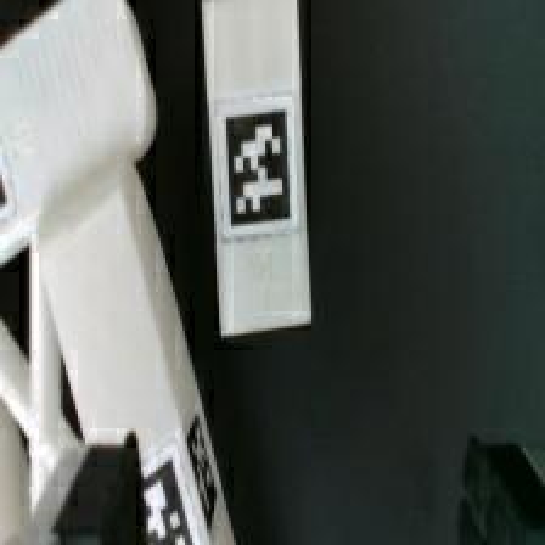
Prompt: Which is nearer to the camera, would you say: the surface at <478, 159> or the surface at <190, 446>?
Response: The surface at <190, 446>

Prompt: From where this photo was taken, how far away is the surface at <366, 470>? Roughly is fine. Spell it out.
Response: One hundred fifty-nine millimetres

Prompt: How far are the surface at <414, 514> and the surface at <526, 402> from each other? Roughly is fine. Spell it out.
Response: Fifty-three millimetres

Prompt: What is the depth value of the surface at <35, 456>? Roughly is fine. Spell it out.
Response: One hundred thirty-four millimetres

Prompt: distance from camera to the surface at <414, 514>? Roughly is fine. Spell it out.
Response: One hundred sixty millimetres

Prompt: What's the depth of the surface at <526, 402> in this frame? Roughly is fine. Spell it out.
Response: One hundred sixty millimetres

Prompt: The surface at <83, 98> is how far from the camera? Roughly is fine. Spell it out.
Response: One hundred thirty-one millimetres

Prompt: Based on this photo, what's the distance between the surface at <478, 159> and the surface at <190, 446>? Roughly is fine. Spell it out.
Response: One hundred twenty-eight millimetres

